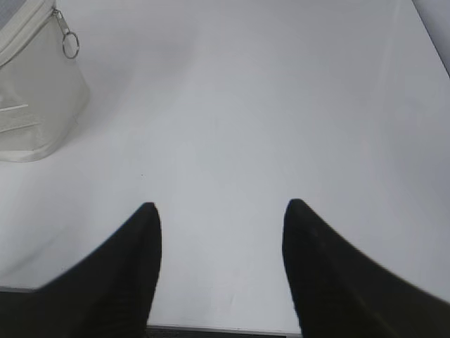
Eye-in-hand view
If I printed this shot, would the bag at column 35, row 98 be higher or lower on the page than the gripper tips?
Higher

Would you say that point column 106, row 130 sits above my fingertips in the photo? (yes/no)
Yes

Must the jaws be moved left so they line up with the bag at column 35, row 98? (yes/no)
Yes

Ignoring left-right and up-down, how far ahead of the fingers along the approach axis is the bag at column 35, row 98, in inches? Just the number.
10.2

